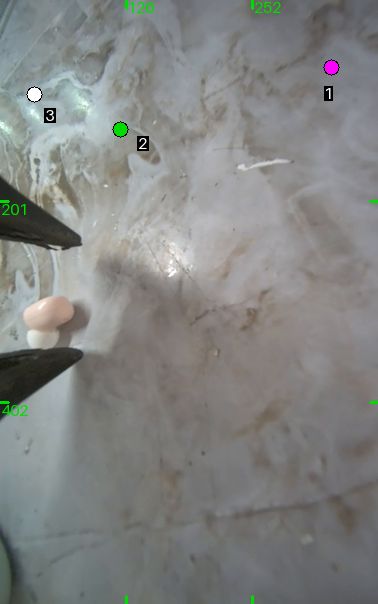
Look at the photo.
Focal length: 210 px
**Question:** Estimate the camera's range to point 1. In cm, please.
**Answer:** Approximately 7.9 cm.

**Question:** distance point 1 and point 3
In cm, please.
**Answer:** Around 20.6 cm.

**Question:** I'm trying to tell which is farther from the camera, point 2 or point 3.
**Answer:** Point 3 is further.

